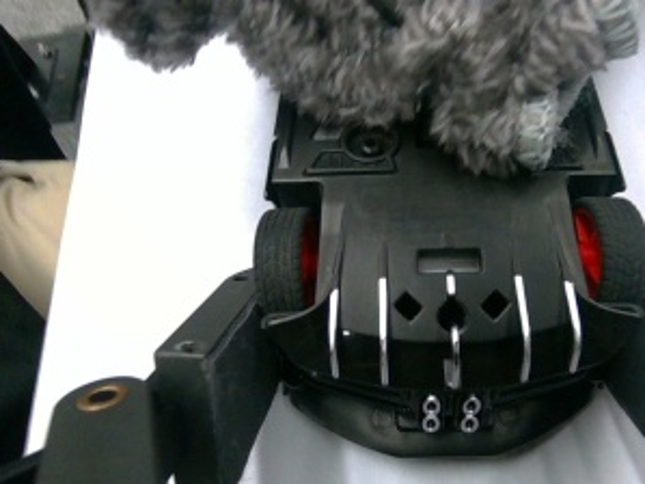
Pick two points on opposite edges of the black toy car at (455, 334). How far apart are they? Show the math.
True size ≈ 5.2 cm
Edge pixels: (446, 154), (462, 453)
Apparent size = √((462 − 446)² + (453 − 154)²) = 299 px
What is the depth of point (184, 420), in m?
0.061
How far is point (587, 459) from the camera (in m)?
0.096
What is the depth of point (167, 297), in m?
0.116
